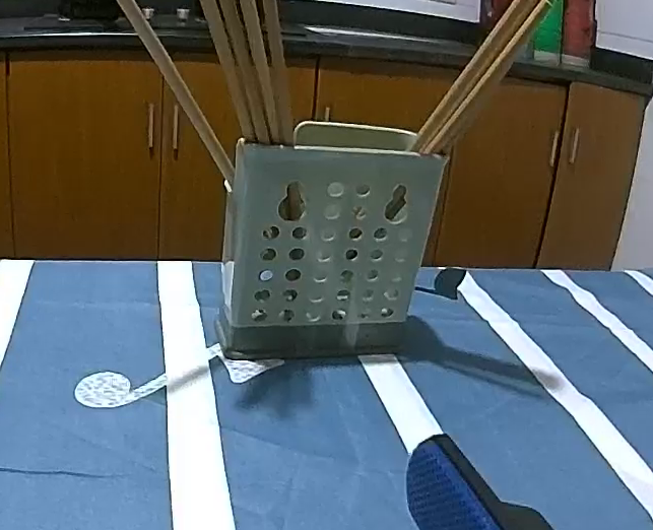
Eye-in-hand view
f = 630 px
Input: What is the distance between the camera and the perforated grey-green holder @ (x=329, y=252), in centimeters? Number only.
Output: 40.0
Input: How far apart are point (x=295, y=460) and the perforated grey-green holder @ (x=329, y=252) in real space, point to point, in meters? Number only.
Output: 0.136
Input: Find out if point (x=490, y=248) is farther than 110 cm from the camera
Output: yes
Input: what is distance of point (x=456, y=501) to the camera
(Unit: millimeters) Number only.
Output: 99
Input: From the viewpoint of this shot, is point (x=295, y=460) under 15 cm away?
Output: no
